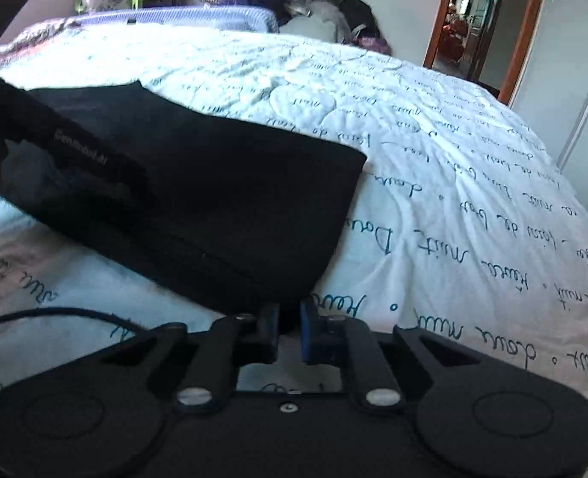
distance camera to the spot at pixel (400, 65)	25 inches.
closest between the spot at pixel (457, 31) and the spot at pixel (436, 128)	The spot at pixel (436, 128).
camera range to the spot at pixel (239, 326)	4 inches.
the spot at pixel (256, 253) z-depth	7 inches.
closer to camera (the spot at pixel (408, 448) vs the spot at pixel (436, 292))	The spot at pixel (408, 448).
